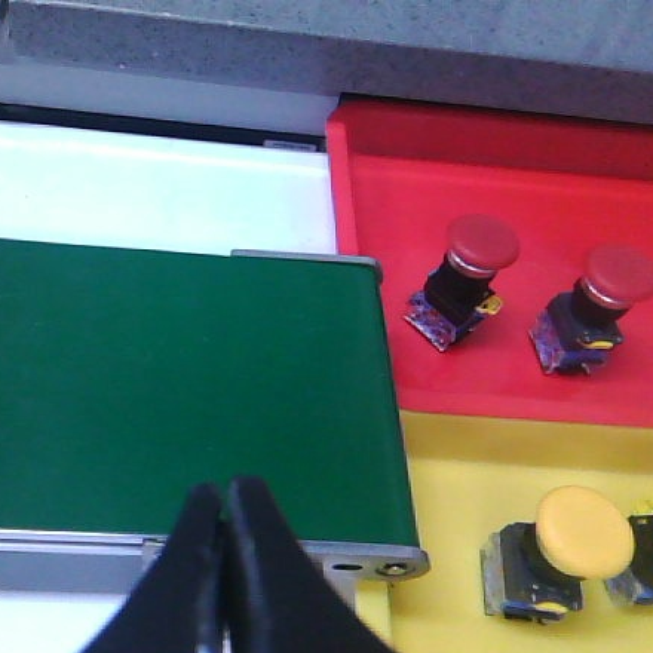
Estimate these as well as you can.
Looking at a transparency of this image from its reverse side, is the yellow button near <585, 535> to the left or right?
Left.
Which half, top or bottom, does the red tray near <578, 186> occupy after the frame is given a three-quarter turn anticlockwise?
Bottom.
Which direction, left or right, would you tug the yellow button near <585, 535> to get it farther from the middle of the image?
Right.
